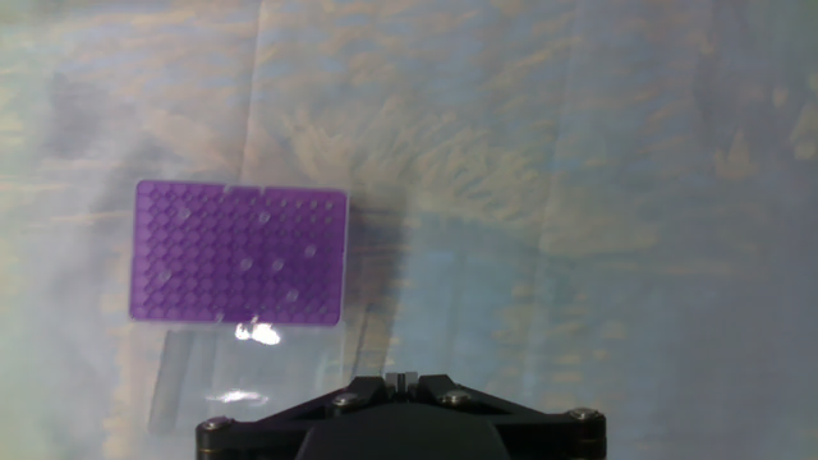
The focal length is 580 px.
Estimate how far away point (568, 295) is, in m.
0.40
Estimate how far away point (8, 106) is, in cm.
36.7
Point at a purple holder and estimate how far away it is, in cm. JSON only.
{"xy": [239, 247], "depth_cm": 33.7}
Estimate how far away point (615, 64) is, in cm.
39.8
